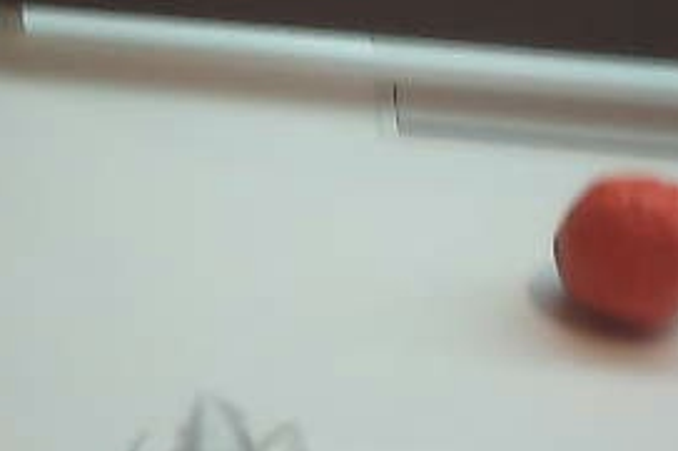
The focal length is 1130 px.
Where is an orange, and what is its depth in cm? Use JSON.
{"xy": [634, 245], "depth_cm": 53.5}
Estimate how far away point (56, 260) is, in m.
0.587
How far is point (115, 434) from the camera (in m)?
0.461
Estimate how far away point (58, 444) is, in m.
0.452
